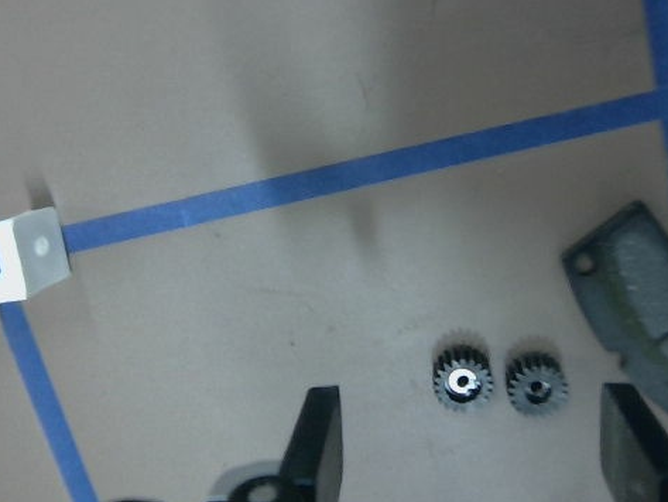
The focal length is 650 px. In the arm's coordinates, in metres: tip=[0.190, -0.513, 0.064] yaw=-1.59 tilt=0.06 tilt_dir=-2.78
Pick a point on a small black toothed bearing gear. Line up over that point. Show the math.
Small black toothed bearing gear: pixel (463, 382)
Where the gripper would land: (450, 306)
Offset right in the image ≈ 0.005 m
Offset up in the image ≈ -0.029 m
Image right, in the arm's axes = (cos(yaw), sin(yaw)) = (cos(-1.59), sin(-1.59)) = (-0.019, -1.000)
Image up, in the arm's axes = (-sin(yaw), cos(yaw)) = (1.000, -0.019)
Move = offset right × image right + offset up × image up = 0.005 × (-0.019, -1.000) + (-0.029) × (1.000, -0.019) = (-0.029, -0.004) m
Goal = tip + move = (0.190, -0.513) + (-0.029, -0.004) = (0.161, -0.517) m
Length of the move = √((-0.029)² + (-0.004)²) = 0.029 m
Lined up to begin with (within 0.02 m)? 0.029 ≥ 0.02, so no
